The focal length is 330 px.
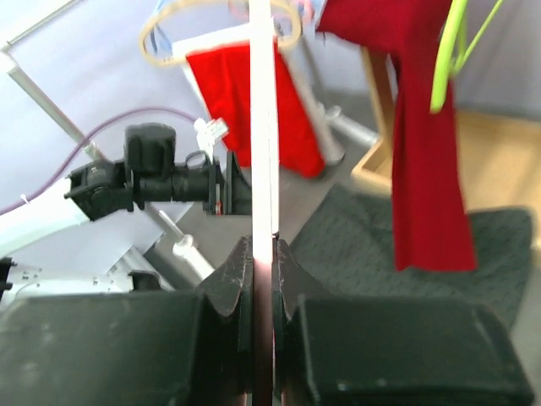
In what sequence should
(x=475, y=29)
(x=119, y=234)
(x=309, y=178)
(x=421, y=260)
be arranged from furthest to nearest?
(x=119, y=234)
(x=309, y=178)
(x=475, y=29)
(x=421, y=260)

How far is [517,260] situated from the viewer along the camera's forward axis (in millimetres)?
492

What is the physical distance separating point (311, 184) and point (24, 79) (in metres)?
0.582

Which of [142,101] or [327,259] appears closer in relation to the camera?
[327,259]

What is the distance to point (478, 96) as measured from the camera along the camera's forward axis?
0.734 metres

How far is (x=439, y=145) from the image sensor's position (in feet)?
1.199

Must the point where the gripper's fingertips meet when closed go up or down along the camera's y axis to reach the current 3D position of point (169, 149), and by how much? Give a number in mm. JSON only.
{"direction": "up", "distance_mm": 94}

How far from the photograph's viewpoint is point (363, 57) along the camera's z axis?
1.869ft

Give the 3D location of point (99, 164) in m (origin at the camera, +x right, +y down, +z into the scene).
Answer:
(-0.250, -0.055, 0.477)

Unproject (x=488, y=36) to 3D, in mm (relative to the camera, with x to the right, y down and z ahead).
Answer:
(412, -315, 623)

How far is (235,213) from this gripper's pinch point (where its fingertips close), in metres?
0.373

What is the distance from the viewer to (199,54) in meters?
0.672

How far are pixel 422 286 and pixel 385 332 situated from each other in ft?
1.878

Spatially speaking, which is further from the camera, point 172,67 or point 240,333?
point 172,67

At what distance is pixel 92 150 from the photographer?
23.87 inches

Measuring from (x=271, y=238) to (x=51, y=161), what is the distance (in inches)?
30.29

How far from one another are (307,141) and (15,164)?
60.2 centimetres

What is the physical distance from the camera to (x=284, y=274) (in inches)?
3.76

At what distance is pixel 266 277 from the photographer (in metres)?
0.107

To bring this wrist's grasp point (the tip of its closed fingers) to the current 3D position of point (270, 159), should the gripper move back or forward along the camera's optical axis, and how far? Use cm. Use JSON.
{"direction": "back", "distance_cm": 2.9}

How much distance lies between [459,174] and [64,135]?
29.57 inches

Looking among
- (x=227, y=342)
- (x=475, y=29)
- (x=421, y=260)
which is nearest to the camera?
(x=227, y=342)

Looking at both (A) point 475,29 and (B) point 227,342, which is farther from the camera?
(A) point 475,29

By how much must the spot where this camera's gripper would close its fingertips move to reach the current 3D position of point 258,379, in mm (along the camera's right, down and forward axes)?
(-1, 32, -56)

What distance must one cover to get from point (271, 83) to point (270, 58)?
0.011 metres

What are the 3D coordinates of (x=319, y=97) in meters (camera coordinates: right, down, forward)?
(0.129, -0.280, 0.884)

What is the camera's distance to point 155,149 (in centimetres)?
46.4
